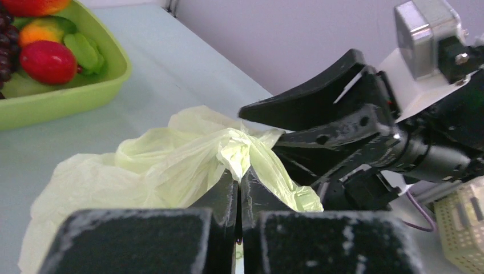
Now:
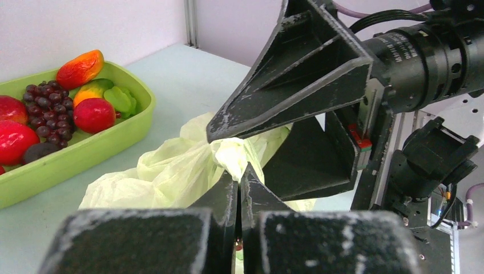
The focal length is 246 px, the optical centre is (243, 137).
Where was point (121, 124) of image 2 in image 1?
[92, 86]
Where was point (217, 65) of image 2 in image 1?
[194, 46]
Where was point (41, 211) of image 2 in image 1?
out of view
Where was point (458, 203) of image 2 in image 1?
hidden
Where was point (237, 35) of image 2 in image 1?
[221, 21]
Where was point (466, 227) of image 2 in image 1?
hidden
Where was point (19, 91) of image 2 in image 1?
out of view
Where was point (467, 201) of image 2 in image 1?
hidden
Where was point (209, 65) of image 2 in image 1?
[186, 42]
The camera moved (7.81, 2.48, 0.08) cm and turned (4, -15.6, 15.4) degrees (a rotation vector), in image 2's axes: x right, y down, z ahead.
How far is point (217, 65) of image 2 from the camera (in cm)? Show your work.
Same point in image 1: (194, 46)
Lens distortion: small
Without the rotation = (194, 46) rotated by (-4, 15.6, -15.4) degrees = (242, 74)
Disparity in x = 242 - 217 = 25 px
Pixels from centre = 242 - 243 = -1 px
Depth = (focal length * move right - pixels from centre * move ahead) / disparity = (246 * 7.81 - (-1) * 0.08) / 25 = (1921.26 - (-0.08)) / 25 = 1921.34 / 25 = 76.9 cm
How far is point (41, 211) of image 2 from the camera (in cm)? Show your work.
Same point in image 1: out of view, so can't triangulate
Depth by eye: about 38.4 cm
